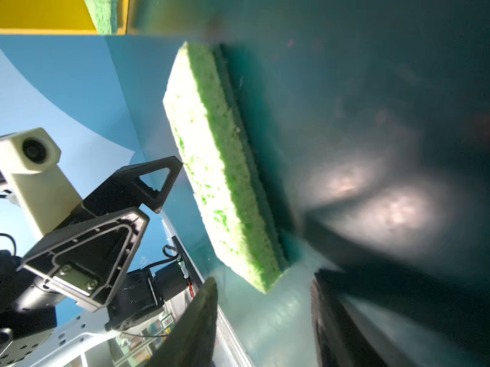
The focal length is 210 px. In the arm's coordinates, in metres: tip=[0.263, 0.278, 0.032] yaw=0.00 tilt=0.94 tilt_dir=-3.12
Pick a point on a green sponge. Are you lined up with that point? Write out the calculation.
Green sponge: at (198, 101)
Spot straight below the gripper: (278, 271)
Offset right in the image ≈ -0.047 m
Offset up in the image ≈ 0.070 m
Image right, in the arm's axes = (cos(yaw), sin(yaw)) = (cos(0.00), sin(0.00)) = (1.000, 0.000)
Image up, in the arm's axes = (-sin(yaw), cos(yaw)) = (0.000, 1.000)
Move = offset right · image right + offset up · image up = -0.047 · (1.000, 0.000) + 0.070 · (0.000, 1.000) = (-0.047, 0.070) m
New position = tip + move = (0.263, 0.278) + (-0.047, 0.070) = (0.216, 0.348) m
Distance to move = √((-0.047)² + 0.070²) = 0.084 m
Lined up (within 0.02 m)? 0.084 ≥ 0.02, so no
